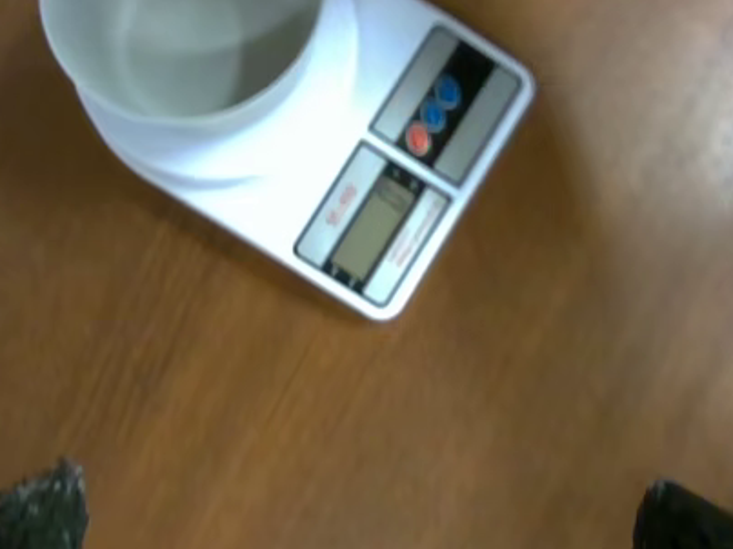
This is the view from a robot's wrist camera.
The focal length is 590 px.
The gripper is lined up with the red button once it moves 2 cm to the right and 1 cm up.
